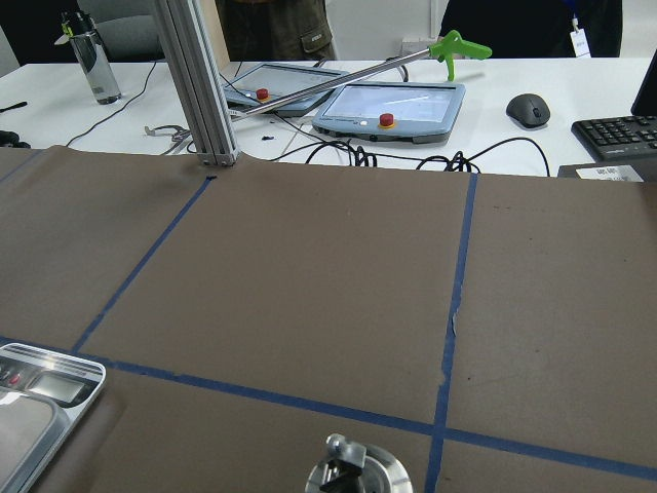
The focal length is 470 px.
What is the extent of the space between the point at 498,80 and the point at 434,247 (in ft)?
2.395

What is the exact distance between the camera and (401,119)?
98.5 cm

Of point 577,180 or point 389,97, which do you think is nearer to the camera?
point 577,180

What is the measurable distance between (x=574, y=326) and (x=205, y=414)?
0.369 metres

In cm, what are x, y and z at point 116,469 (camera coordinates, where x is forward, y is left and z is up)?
(41.4, 18.7, -19.7)

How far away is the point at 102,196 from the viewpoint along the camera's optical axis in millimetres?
758

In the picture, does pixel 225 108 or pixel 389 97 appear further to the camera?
pixel 389 97

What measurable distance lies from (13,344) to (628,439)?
0.603 metres

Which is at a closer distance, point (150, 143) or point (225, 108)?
point (225, 108)

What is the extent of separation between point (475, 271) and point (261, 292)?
249mm

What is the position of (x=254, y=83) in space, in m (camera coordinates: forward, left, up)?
(1.215, 0.194, 0.412)

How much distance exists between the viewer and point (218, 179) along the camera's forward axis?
754 mm

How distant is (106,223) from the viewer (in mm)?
702

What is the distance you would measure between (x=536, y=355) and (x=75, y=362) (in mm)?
458

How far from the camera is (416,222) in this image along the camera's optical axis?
2.034ft

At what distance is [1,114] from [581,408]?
1.587m

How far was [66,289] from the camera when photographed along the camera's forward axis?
602mm

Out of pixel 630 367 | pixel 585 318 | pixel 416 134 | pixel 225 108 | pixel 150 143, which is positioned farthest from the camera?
pixel 150 143

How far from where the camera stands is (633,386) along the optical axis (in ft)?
1.367

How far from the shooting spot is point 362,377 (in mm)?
455

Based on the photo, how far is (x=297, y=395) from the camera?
44.9cm

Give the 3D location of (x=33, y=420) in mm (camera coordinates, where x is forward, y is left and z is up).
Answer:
(422, 265, -157)

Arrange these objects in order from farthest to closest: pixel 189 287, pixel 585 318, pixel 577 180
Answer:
1. pixel 577 180
2. pixel 189 287
3. pixel 585 318
